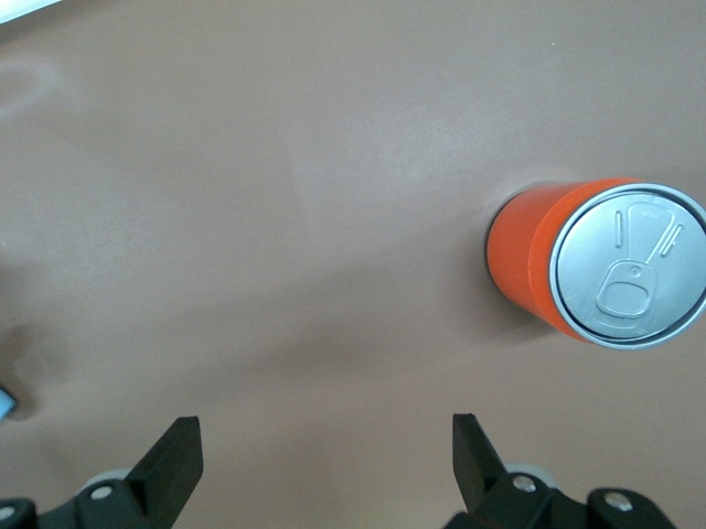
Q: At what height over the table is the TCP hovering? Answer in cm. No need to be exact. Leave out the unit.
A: 47
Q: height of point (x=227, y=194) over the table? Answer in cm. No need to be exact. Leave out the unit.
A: 0
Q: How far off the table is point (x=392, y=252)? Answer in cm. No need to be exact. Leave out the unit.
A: 0
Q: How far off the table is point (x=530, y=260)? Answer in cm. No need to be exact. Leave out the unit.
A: 17
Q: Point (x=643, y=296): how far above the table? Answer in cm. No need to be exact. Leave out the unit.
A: 20
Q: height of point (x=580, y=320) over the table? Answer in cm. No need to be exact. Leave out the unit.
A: 20
